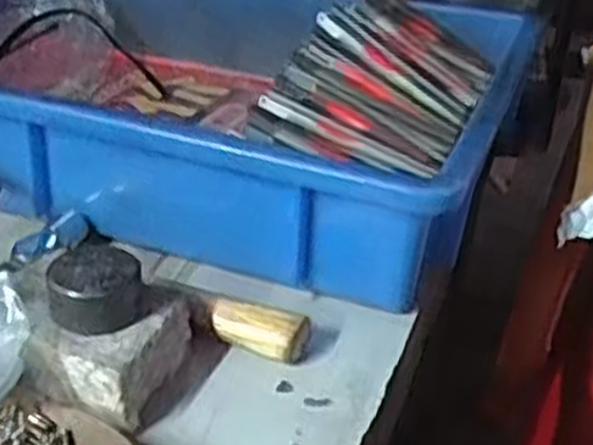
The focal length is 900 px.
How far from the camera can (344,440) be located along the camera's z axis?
0.356 metres

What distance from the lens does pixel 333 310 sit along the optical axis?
1.435 feet

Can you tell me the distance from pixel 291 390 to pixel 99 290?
92 mm

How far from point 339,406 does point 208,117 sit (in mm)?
297

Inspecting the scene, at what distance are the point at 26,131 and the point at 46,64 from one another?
0.865 feet

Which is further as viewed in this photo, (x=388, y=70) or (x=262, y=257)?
(x=388, y=70)

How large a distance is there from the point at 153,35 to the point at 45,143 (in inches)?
10.85

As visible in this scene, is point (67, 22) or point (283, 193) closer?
point (283, 193)

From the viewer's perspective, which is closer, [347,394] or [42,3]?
[347,394]

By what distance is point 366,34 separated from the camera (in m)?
0.542

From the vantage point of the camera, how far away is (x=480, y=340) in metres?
1.472

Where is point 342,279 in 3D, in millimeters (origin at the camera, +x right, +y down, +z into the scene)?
(22, 27, 436)

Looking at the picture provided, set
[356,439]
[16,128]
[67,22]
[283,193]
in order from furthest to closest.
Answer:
[67,22]
[16,128]
[283,193]
[356,439]

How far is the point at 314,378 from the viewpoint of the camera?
38.9 cm

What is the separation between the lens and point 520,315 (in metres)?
1.436

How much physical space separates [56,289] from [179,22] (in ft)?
1.271

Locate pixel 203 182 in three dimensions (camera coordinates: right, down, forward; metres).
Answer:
(-0.045, -0.019, 0.429)

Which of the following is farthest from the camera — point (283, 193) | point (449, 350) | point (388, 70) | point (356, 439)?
point (449, 350)

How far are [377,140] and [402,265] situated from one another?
0.094 m

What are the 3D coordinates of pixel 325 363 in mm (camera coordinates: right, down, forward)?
(12, 62, 398)

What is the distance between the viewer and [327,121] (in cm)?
48.9

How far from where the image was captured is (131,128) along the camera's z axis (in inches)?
16.66

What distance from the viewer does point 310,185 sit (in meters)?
0.398
